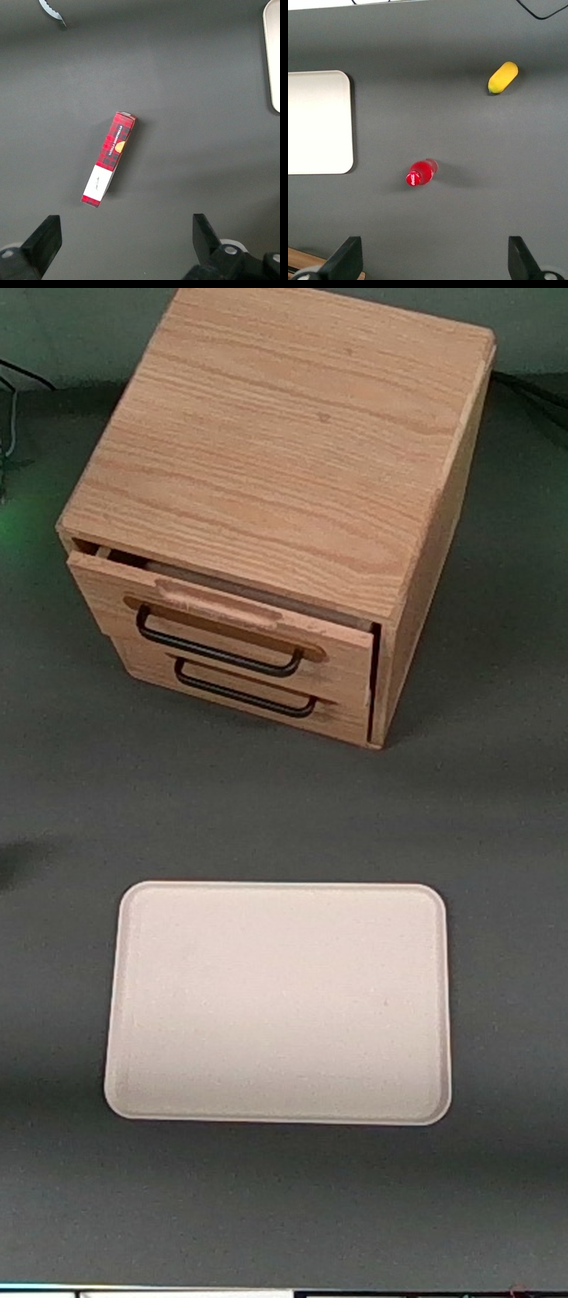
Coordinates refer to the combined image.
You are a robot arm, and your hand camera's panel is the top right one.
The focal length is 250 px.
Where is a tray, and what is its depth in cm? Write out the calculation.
Position in the image: (293, 122)
Edges: (294, 71), (296, 174)
Size in pixels = √((296 − 294)² + (174 − 71)²) = 103 px
True size ≈ 27.0 cm
Distance from the camera = focal length × true size / size in pixels = 250 × 27.0 / 103 = 65.5 cm
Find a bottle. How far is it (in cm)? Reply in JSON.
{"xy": [419, 173], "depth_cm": 48.0}
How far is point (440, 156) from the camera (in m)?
0.647
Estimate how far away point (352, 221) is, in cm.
66.7
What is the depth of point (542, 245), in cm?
65.0
